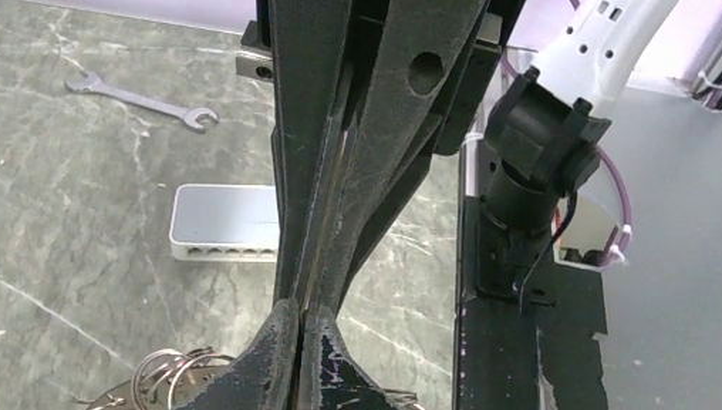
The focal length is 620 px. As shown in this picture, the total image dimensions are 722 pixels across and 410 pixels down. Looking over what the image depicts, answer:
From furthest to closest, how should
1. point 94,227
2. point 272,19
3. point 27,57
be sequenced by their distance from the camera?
1. point 27,57
2. point 94,227
3. point 272,19

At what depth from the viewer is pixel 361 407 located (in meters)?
0.08

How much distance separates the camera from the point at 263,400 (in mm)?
85

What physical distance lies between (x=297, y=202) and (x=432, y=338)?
36.8 cm

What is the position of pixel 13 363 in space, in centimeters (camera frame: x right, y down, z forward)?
(-25.6, 11.7, 43.2)

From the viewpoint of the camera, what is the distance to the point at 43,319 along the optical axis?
45.9 centimetres

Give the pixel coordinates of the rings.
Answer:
(159, 375)

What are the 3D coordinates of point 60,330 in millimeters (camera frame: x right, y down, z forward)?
(-231, 97, 455)

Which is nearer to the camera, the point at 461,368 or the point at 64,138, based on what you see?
the point at 461,368

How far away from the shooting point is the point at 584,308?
0.53m

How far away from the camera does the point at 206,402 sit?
8.5cm

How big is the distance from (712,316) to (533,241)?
16.7 cm

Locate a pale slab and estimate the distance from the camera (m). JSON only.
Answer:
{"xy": [58, 211], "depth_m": 0.533}

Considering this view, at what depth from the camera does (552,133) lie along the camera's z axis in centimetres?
47.1

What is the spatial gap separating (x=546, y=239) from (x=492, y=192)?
6.4 centimetres

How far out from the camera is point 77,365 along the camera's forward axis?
438 millimetres

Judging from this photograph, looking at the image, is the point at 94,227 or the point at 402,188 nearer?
the point at 402,188

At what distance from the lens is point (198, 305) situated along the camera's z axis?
0.49 m

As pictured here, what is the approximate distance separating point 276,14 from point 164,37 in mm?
646

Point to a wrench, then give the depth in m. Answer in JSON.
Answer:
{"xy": [145, 101], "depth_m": 0.641}
